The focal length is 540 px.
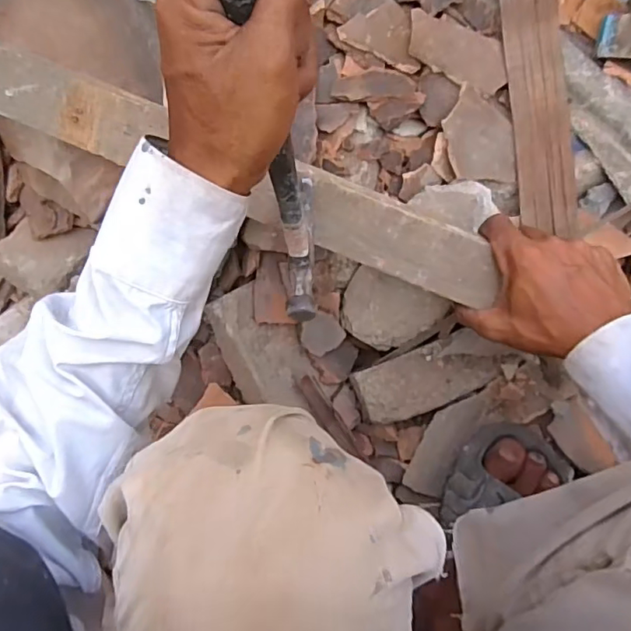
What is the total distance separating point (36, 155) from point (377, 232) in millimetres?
385

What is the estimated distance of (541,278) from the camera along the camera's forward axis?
16.97 inches

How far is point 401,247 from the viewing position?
0.460 m

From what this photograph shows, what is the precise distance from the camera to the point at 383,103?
1.806 ft

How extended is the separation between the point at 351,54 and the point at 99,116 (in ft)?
0.923

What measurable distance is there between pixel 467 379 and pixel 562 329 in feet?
0.578

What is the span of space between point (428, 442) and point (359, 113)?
0.361m

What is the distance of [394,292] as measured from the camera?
56.0 centimetres

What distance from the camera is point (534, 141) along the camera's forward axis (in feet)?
1.814

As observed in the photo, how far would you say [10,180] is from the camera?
23.93 inches

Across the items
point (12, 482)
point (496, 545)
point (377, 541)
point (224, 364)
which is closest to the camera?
point (377, 541)

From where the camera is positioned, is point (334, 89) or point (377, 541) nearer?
point (377, 541)

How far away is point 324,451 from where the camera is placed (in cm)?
22.0

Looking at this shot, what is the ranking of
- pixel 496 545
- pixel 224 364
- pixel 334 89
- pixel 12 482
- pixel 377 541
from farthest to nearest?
pixel 224 364 > pixel 334 89 > pixel 496 545 > pixel 12 482 > pixel 377 541

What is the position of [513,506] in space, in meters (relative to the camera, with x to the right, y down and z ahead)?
(0.151, 0.146, 0.449)

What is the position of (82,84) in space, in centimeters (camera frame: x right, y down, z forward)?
(-20.0, -19.9, 42.8)

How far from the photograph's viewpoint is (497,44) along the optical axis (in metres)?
0.548

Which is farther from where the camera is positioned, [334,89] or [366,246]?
[334,89]

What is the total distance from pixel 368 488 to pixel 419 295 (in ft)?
1.188

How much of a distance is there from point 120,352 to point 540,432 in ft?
1.631

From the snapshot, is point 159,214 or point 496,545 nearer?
point 159,214

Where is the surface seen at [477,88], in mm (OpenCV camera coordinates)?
(162, -231, 545)

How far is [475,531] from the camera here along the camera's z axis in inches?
18.83
